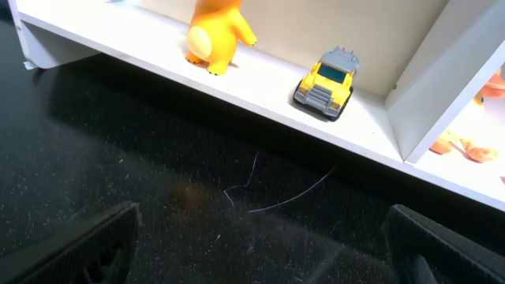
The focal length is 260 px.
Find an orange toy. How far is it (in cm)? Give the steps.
Position in the image: (219, 26)
Edges: (187, 37), (256, 37)
Size in pixels = 256 - 187 = 69 px
Physical size ≈ 8.6 cm
Distance from the camera = focal length × physical size / size in pixels = 260 × 8.6 / 69 = 32.4 cm
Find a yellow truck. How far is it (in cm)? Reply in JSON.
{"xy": [323, 91], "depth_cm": 29.1}
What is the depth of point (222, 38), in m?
0.310
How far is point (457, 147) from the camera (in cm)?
34.0
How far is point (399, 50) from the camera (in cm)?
39.0
